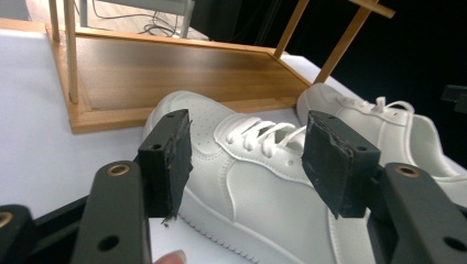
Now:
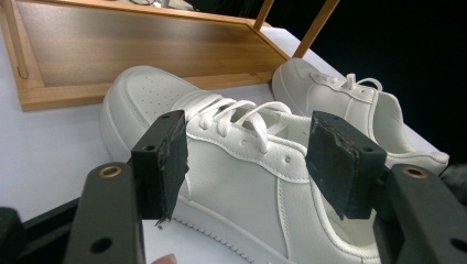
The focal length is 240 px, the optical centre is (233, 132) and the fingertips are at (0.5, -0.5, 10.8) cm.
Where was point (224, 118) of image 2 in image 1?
[267, 139]
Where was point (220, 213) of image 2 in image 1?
[265, 236]
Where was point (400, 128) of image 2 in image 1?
[437, 151]
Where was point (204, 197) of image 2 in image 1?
[249, 218]
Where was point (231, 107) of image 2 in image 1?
[272, 129]
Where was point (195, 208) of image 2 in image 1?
[239, 230]
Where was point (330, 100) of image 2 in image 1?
[361, 123]
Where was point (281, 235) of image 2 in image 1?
[333, 261]
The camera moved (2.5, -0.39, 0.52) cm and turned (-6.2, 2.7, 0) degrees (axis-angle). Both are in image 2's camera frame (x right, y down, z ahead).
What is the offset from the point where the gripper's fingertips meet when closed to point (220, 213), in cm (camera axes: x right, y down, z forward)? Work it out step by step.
Same point in image 1: (265, 236)
Lens distortion: small
Corrected for the turn = (265, 236) rotated by (6.2, -2.7, 0) degrees = (253, 206)
Disparity in x = 253 − 220 = 33 px
Pixels from centre = 253 − 233 = 20 px
Depth = (focal length × move right − pixels from centre × move ahead) ÷ disparity = (240 × 2.5 − 20 × 0.52) ÷ 33 = (600 − 10.4) ÷ 33 = 589.6 ÷ 33 = 17.9 cm
Right of the camera = (x − centre x) × depth ÷ focal length = (220 − 233) × 17.9 ÷ 240 = -1.0 cm
Down from the camera = (y − centre y) × depth ÷ focal length = (213 − 132) × 17.9 ÷ 240 = 6.0 cm
From the fingertips = (right, down, depth) − fingertips = (-1.0, 6.0, 17.9) − (0.5, -0.5, 10.8) = (-1.5, 6.5, 7.1) cm
Between the fingers? no
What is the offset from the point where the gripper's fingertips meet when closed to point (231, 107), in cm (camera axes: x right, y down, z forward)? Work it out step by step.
Same point in image 1: (272, 129)
Lens distortion: small
Corrected for the turn = (272, 129) rotated by (6.2, -2.7, 0) degrees = (261, 103)
Disparity in x = 261 − 231 = 30 px
Pixels from centre = 261 − 233 = 28 px
Depth = (focal length × move right − pixels from centre × move ahead) ÷ disparity = (240 × 2.5 − 28 × 0.52) ÷ 30 = (600 − 14.56) ÷ 30 = 585.44 ÷ 30 = 19.5 cm
Right of the camera = (x − centre x) × depth ÷ focal length = (231 − 233) × 19.5 ÷ 240 = -0.2 cm
Down from the camera = (y − centre y) × depth ÷ focal length = (107 − 132) × 19.5 ÷ 240 = -2.0 cm
From the fingertips = (right, down, depth) − fingertips = (-0.2, -2.0, 19.5) − (0.5, -0.5, 10.8) = (-0.7, -1.5, 8.7) cm
Between the fingers? no
